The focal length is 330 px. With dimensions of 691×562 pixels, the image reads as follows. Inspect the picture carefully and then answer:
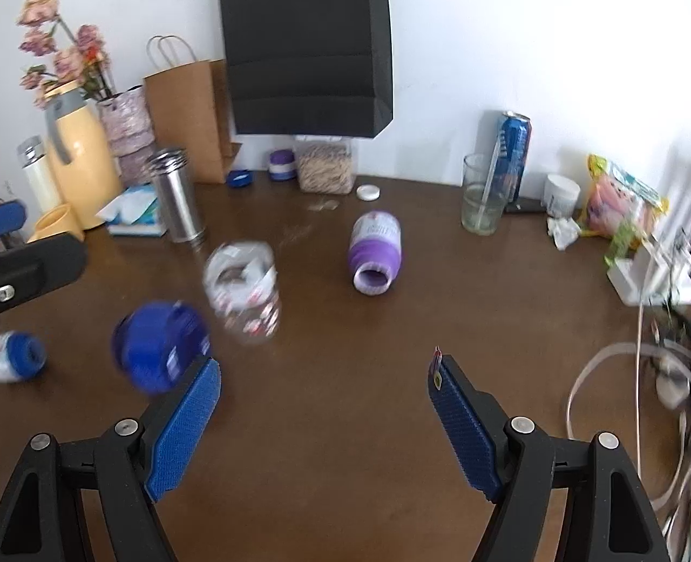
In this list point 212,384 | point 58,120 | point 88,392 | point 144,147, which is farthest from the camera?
point 144,147

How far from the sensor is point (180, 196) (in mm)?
404

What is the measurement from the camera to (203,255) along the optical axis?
438 millimetres

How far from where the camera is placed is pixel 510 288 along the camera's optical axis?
0.379 metres

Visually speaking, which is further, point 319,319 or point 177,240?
point 177,240

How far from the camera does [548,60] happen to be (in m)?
0.376

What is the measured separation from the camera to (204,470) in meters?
0.226

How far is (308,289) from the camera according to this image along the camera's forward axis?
38.7 centimetres

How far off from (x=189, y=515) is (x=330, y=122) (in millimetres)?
489

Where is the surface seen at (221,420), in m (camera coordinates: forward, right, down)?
(0.263, -0.109, 0.125)

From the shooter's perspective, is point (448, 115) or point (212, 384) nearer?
point (212, 384)

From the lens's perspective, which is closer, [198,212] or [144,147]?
[198,212]

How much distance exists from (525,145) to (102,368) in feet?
2.198

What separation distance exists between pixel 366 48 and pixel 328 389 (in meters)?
0.399

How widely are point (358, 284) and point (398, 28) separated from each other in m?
0.414

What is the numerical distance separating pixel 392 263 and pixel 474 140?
334 mm

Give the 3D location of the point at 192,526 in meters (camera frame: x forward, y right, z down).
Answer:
(0.188, -0.115, 0.195)

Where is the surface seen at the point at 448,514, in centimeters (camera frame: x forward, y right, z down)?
(20.0, 8.2, 17.9)

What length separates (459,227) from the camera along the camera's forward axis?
1.572ft

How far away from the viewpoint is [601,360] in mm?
287

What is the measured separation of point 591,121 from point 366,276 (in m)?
0.497

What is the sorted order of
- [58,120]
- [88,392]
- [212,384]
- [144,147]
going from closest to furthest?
[212,384]
[88,392]
[58,120]
[144,147]

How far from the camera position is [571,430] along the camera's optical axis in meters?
0.237
